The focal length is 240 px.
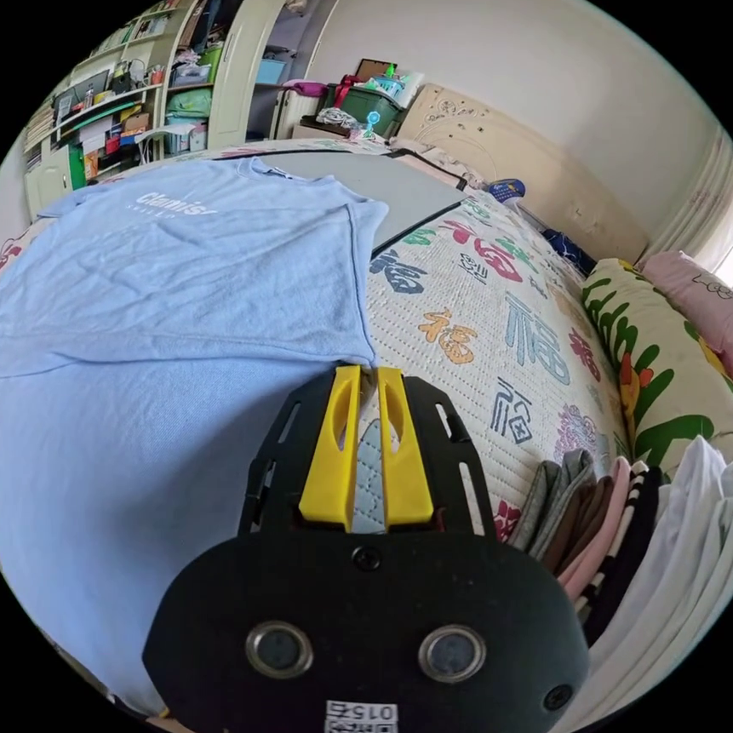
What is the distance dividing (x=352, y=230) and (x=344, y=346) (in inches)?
7.41

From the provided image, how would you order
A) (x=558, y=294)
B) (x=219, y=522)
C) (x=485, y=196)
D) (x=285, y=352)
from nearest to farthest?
(x=219, y=522), (x=285, y=352), (x=558, y=294), (x=485, y=196)

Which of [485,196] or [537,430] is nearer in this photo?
[537,430]

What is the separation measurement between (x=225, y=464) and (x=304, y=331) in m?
0.122

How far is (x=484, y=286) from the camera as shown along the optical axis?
0.401 meters

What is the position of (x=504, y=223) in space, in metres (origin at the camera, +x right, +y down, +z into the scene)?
(0.647, -0.687, 0.929)

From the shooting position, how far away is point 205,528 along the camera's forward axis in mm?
113

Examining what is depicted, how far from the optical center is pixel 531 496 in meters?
0.196

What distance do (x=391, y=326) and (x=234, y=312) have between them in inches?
6.36

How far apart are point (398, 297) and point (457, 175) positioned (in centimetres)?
167.8

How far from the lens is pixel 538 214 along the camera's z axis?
147.5 cm

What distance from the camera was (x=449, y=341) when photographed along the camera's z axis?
0.282 meters

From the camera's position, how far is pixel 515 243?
0.742 metres

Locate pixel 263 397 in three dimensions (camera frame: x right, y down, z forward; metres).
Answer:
(-0.077, 0.022, 0.170)

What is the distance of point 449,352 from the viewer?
272 millimetres

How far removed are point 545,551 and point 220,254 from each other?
1.431ft

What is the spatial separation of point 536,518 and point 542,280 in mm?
728

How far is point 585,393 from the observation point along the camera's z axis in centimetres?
34.9

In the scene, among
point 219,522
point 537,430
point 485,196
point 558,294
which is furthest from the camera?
point 485,196

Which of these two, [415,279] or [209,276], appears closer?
[209,276]

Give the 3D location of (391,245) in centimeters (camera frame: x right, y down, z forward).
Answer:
(3.9, -19.8, 36.9)

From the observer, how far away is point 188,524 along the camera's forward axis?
11.0cm

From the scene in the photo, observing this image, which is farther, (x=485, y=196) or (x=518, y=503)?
(x=485, y=196)
